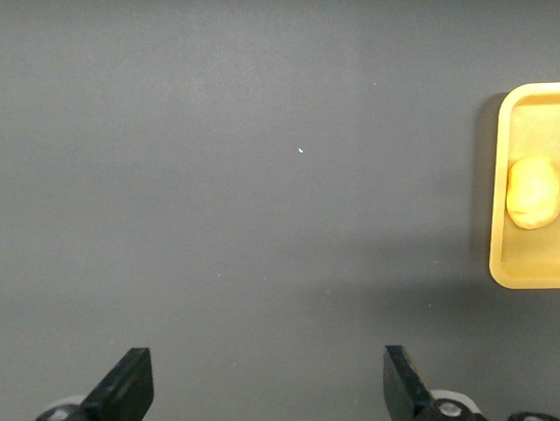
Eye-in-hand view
Prompt: What's the camera's distance to the surface at x=304, y=285?
Response: 57.0 centimeters.

Prompt: What's the distance to the surface at x=464, y=162 from the camera position?
Response: 52.0 centimeters.

Prompt: How far from the camera would you say the surface at x=202, y=69 is?
Response: 53.2 centimeters.

Prompt: What's the depth of the surface at x=481, y=174 in this frame?
Response: 52.1 centimeters.

Prompt: The surface at x=553, y=102 — depth?
Response: 49.0 centimeters.

